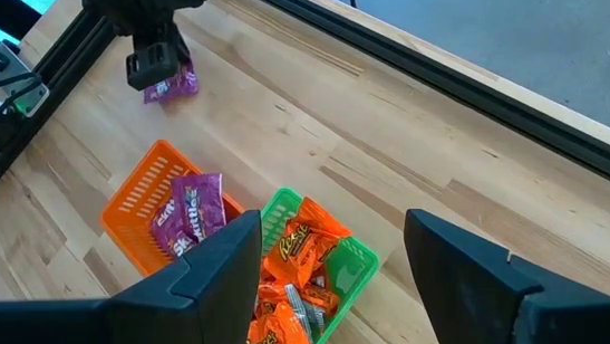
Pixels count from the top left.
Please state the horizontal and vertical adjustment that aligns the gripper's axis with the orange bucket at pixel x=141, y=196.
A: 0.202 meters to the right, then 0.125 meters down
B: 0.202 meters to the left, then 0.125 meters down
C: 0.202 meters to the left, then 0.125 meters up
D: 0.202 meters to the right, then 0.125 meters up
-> B
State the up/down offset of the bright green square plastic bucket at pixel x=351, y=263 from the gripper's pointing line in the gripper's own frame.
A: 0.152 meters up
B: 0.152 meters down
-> B
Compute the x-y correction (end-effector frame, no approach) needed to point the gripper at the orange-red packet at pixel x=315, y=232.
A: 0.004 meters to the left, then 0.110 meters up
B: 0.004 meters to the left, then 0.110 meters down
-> B
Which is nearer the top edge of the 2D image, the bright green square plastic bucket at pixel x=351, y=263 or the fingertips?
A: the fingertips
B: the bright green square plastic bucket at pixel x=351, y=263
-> A
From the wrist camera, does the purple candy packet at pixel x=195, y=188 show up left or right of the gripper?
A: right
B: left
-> B
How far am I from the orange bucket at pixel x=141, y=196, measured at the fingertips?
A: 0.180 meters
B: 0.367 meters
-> B
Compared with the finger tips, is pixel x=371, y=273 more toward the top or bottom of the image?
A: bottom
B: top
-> A
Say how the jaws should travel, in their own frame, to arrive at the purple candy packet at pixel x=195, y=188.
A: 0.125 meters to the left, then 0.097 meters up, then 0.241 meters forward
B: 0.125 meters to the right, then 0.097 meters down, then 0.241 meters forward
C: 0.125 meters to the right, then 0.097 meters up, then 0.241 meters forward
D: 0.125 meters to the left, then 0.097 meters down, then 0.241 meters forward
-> D
